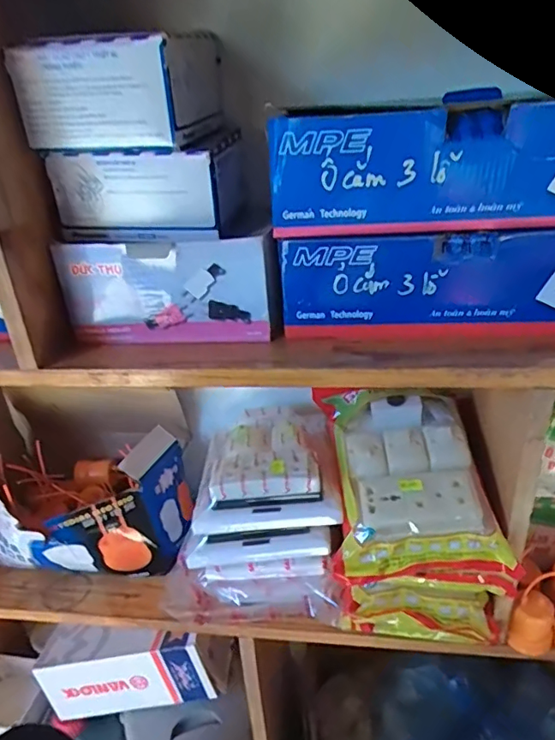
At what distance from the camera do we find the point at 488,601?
0.480 meters

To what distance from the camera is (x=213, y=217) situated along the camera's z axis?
0.434 m

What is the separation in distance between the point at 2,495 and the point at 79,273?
0.281 m

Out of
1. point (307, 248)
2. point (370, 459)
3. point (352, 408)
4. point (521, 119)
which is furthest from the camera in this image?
point (352, 408)

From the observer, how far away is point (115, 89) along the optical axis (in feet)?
1.243

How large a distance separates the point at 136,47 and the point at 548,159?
291mm

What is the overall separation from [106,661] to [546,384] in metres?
0.636

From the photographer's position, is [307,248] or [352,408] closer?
[307,248]

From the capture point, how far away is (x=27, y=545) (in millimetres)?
545

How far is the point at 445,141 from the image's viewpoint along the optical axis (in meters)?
0.364

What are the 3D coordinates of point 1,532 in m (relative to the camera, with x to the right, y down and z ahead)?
(-0.308, 0.181, 0.577)

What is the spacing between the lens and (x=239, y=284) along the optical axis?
0.437 meters

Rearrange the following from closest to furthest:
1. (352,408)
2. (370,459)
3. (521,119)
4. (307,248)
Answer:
(521,119), (307,248), (370,459), (352,408)

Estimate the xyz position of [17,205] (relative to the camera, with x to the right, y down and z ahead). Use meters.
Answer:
(-0.200, -0.126, 0.411)

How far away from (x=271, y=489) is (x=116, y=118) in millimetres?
324

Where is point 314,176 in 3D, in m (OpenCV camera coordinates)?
(0.027, -0.141, 0.389)

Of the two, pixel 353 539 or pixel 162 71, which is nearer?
pixel 162 71

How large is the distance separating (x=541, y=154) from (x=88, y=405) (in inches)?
20.91

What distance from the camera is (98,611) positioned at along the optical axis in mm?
580

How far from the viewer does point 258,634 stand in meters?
0.538

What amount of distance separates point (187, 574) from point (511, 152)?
465 mm

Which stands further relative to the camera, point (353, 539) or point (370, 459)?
point (370, 459)

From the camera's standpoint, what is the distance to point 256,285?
17.04 inches
